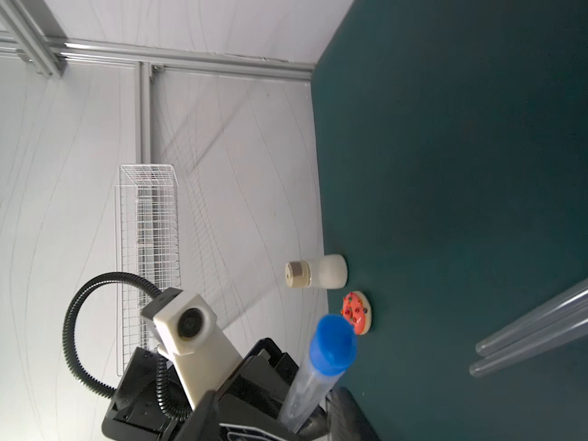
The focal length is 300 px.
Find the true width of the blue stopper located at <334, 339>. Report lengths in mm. approximately 13mm
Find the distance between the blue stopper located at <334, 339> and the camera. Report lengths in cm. approximately 9.1cm
